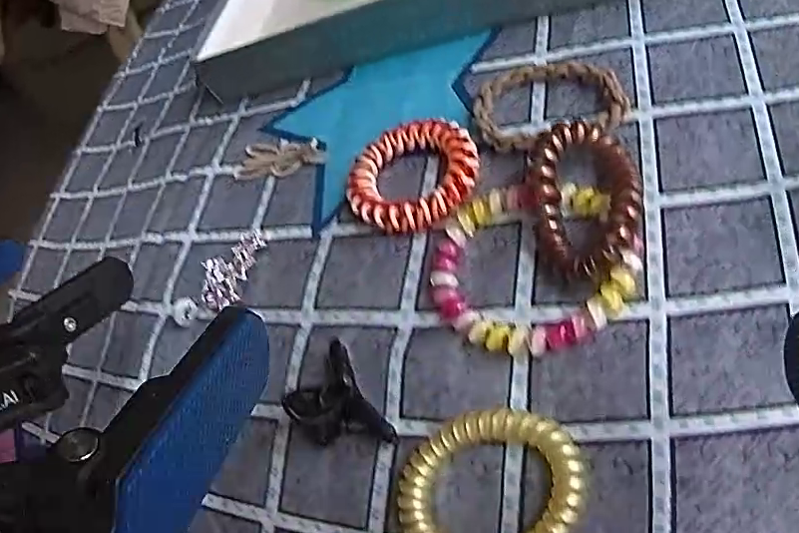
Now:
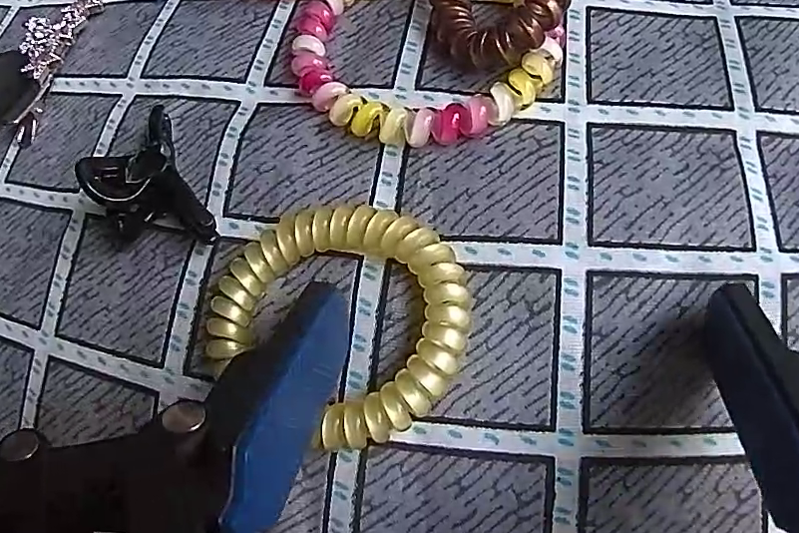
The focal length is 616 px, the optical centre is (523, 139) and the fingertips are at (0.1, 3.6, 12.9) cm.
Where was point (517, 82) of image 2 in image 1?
[607, 294]
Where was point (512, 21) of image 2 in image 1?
[597, 246]
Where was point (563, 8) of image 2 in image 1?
[641, 214]
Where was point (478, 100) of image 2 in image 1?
[579, 313]
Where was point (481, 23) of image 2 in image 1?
[574, 248]
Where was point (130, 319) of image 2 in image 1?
[337, 498]
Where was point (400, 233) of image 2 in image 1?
[531, 425]
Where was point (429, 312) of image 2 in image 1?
[556, 480]
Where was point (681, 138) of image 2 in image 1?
[742, 317]
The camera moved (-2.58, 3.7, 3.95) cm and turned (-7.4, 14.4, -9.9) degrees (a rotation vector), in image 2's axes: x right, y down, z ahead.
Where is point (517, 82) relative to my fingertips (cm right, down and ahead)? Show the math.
Match in image 1: (607, 294)
Lens distortion: small
Corrected for the turn = (607, 294) rotated by (7.4, -14.4, 9.9) degrees = (431, 210)
Parallax in y = 210 − 82 = 128 px
Pixels from centre = 210 − 139 = 71 px
Depth = (focal length × move down − pixels from centre × move ahead) / parallax = (616 × 3.7 − 71 × 3.95) / 128 = (2279.2 − 280.45) / 128 = 1998.75 / 128 = 15.6 cm
Right of the camera = (x − centre x) × depth / focal length = (517 − 523) × 15.6 / 616 = -0.2 cm
Down from the camera = (y − centre y) × depth / focal length = (82 − 139) × 15.6 / 616 = -1.4 cm
From the fingertips = (right, down, depth) − fingertips = (-0.2, -1.4, 15.6) − (0.1, 3.6, 12.9) = (-0.3, -5.0, 2.7) cm
Between the fingers? no
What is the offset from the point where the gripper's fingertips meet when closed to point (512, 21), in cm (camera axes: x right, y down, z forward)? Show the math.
Match in image 1: (597, 246)
Lens distortion: small
Corrected for the turn = (597, 246) rotated by (7.4, -14.4, 9.9) degrees = (429, 163)
Parallax in y = 163 − 21 = 142 px
Pixels from centre = 163 − 139 = 24 px
Depth = (focal length × move down − pixels from centre × move ahead) / parallax = (616 × 3.7 − 24 × 3.95) / 142 = (2279.2 − 94.8) / 142 = 2184.4 / 142 = 15.4 cm
Right of the camera = (x − centre x) × depth / focal length = (512 − 523) × 15.4 / 616 = -0.3 cm
Down from the camera = (y − centre y) × depth / focal length = (21 − 139) × 15.4 / 616 = -3.0 cm
From the fingertips = (right, down, depth) − fingertips = (-0.3, -3.0, 15.4) − (0.1, 3.6, 12.9) = (-0.4, -6.6, 2.5) cm
Between the fingers? no
